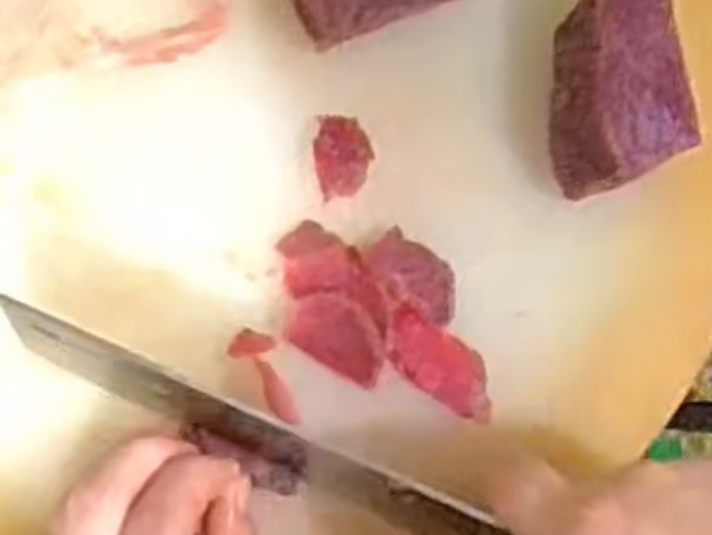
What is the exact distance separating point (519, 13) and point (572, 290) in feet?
0.313

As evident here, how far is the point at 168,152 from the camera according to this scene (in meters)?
0.408

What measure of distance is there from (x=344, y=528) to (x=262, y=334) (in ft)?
0.241

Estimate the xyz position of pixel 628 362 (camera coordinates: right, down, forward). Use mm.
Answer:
(93, 33, 408)

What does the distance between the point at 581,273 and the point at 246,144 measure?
12.5 centimetres

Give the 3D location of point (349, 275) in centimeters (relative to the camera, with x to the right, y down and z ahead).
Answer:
(-0.3, 0.3, 39.8)

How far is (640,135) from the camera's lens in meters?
0.385

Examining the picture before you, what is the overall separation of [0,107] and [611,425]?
0.771 feet

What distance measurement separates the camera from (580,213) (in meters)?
0.410

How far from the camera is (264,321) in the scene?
0.403 metres

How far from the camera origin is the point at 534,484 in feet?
1.079

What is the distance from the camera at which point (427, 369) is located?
39.8cm

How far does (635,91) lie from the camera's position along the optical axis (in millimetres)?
384

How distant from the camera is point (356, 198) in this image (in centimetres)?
40.9

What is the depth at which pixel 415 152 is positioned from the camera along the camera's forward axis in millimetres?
412

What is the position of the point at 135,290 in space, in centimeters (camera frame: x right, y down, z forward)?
(-7.7, 0.8, 40.2)

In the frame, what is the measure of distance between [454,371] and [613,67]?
0.109 meters

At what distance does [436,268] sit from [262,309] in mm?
61
